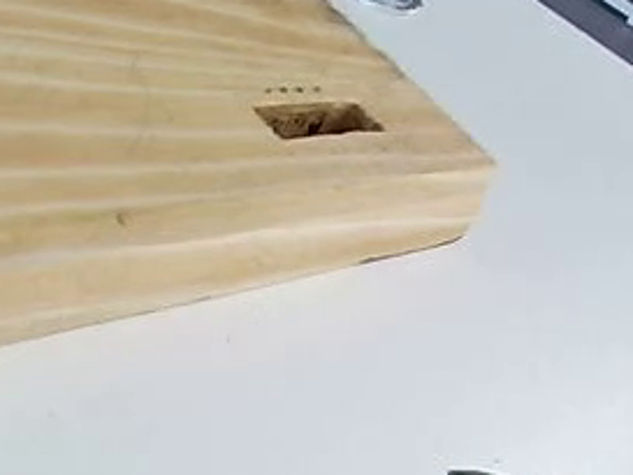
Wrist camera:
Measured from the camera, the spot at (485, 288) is 225 millimeters away.
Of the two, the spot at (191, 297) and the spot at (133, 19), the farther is the spot at (133, 19).
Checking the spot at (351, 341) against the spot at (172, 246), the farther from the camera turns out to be the spot at (351, 341).
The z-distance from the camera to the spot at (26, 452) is 127 millimeters.
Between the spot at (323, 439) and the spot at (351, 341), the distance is 35 millimeters.
